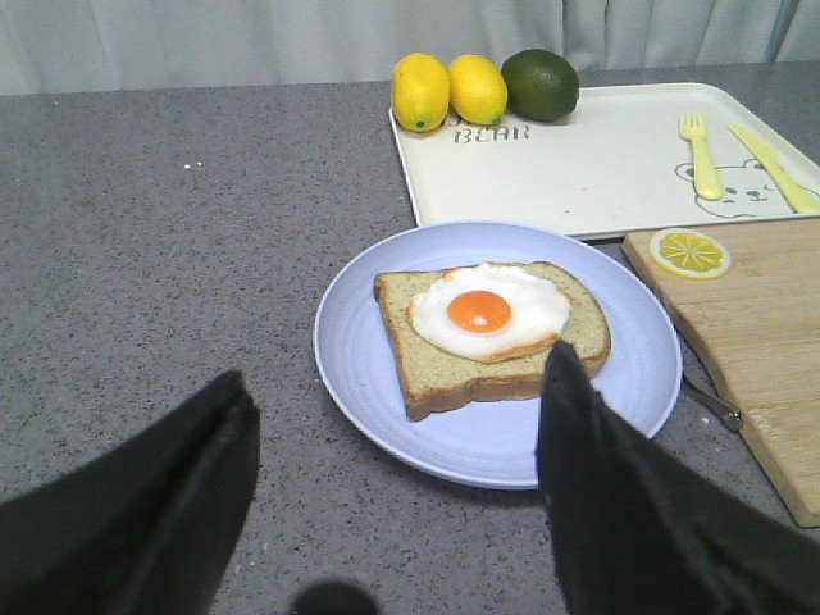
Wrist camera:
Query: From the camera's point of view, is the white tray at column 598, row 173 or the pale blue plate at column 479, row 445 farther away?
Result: The white tray
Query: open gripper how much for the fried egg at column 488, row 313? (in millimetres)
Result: 96 mm
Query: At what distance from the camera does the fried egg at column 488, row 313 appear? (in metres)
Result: 0.400 m
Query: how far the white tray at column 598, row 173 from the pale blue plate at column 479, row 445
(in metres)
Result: 0.330 m
